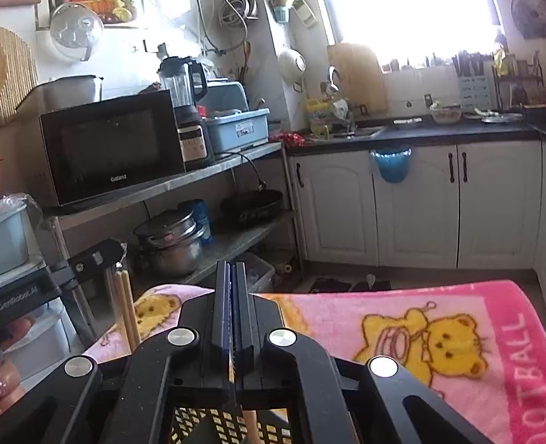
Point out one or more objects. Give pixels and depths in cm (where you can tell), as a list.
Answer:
- microwave (109, 156): 79.3 cm
- steel shelf (178, 182)
- wooden chopstick (253, 443)
- pink bear blanket (417, 331): 46.8 cm

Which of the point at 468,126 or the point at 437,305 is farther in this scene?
the point at 468,126

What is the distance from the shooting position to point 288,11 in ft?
5.708

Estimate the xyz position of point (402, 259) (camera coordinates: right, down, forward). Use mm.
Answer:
(645, 194, 1522)

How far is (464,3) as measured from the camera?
1.362 m

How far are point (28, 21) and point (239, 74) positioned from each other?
1.224 m

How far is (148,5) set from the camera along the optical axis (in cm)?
126.9

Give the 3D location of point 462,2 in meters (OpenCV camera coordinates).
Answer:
(1.194, -1.234, 1.364)

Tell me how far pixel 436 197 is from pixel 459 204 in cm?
11.4

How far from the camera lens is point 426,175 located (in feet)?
4.280

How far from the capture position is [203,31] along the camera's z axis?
158.1cm

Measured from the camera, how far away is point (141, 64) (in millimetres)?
1284

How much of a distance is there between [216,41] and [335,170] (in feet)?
3.326

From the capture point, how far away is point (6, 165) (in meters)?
0.820

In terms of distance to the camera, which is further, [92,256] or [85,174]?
[85,174]

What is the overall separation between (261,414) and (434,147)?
1.308 m

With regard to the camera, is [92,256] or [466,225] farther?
[466,225]

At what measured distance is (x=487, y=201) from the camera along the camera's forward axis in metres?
1.194
